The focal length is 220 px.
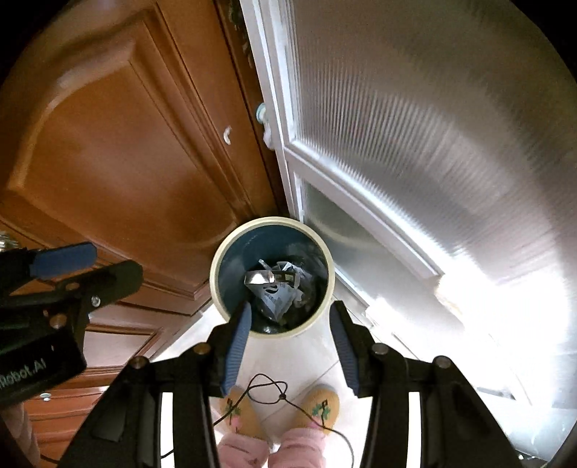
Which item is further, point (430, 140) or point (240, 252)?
point (240, 252)

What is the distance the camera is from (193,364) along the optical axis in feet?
0.215

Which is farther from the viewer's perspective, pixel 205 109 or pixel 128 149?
pixel 205 109

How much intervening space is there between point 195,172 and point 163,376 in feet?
0.888

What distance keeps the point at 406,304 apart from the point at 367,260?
0.341 ft

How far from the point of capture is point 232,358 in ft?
0.257

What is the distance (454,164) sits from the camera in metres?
0.114

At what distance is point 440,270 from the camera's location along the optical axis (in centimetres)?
18.5

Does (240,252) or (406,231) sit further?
(240,252)

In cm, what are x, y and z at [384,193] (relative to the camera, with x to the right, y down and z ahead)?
(9.4, -4.1, 20.2)

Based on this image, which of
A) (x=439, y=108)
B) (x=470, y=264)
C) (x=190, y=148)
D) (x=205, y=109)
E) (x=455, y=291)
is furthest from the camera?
(x=190, y=148)

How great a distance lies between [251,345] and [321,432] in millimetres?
313

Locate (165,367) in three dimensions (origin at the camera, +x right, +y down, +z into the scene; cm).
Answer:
(-4.8, 5.0, 6.4)

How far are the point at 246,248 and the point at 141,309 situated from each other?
0.881 ft

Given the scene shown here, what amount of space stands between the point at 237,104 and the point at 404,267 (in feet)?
0.957

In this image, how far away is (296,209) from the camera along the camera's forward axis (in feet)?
1.318

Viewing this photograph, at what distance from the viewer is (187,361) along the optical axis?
0.067 m

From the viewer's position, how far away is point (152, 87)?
151 mm

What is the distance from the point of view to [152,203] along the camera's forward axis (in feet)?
0.832

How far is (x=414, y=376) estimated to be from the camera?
0.191ft

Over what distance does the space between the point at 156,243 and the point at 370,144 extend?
1.050 ft

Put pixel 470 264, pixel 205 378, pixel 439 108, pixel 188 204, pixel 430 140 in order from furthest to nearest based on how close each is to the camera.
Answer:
pixel 188 204 → pixel 470 264 → pixel 430 140 → pixel 439 108 → pixel 205 378

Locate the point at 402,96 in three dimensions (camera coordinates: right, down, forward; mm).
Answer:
(73, -91, 110)
